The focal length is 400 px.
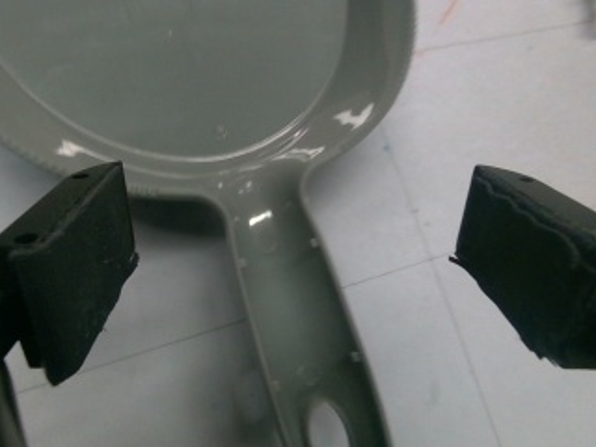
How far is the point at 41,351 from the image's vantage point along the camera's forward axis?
63 mm

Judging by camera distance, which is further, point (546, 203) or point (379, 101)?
point (379, 101)

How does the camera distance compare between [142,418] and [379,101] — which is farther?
[379,101]

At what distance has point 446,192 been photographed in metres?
0.173

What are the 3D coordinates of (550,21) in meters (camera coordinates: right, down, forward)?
(0.127, -0.102, 0.212)

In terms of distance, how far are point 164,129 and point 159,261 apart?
0.167 feet

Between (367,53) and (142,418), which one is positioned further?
(367,53)

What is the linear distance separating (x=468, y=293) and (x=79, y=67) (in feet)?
0.570

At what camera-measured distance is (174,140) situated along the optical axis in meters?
0.151

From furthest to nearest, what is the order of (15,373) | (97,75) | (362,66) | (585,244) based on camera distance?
(362,66), (97,75), (15,373), (585,244)

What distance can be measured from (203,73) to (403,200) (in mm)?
95

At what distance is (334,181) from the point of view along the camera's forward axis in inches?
6.38

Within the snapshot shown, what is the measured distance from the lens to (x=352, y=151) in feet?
0.550

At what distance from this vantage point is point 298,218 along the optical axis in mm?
136

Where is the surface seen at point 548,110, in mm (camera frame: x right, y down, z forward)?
(117, -53, 197)

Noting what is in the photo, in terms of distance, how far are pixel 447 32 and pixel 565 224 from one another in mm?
154

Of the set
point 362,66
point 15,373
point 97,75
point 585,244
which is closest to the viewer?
point 585,244

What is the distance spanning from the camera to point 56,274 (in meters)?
0.063

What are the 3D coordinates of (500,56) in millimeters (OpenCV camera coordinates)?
(96, -80, 198)

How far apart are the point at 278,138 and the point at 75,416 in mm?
119

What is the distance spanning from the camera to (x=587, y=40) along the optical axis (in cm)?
21.5

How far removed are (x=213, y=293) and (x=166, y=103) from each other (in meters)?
0.075

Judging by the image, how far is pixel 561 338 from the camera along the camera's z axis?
0.236 feet
